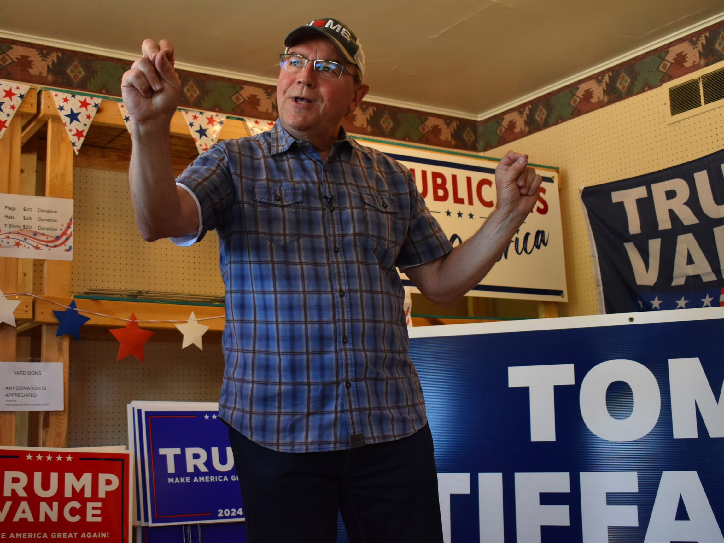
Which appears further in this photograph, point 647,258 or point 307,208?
point 647,258

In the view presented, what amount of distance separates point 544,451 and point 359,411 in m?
1.25

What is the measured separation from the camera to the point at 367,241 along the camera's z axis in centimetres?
123

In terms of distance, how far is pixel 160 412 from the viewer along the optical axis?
334cm

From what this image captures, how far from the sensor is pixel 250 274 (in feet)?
3.76

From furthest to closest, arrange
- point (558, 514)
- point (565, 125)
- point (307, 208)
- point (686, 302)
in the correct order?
point (565, 125) → point (686, 302) → point (558, 514) → point (307, 208)

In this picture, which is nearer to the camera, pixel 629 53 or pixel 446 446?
pixel 446 446

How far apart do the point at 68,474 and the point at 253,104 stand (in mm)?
2687

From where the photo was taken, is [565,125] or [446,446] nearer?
[446,446]

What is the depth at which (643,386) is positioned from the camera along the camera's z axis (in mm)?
2118

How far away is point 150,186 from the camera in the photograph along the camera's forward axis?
0.95 metres

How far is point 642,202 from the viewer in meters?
4.10

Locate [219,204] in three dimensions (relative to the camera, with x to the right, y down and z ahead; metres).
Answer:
(-0.23, -0.11, 1.13)

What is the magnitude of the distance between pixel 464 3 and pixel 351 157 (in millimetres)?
2747

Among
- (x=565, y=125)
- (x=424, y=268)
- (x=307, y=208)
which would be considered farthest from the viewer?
(x=565, y=125)

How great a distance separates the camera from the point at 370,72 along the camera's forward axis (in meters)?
4.62

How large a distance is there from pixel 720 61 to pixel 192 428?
11.4ft

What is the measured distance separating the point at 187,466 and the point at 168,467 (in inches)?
3.5

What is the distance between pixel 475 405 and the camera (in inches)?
90.6

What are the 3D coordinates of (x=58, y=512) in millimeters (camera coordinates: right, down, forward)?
(-1246, 990, 2884)

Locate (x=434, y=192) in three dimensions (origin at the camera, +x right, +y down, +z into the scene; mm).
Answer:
(425, -460, 4151)

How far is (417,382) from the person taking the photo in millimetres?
1255

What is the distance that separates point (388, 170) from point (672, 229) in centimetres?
302
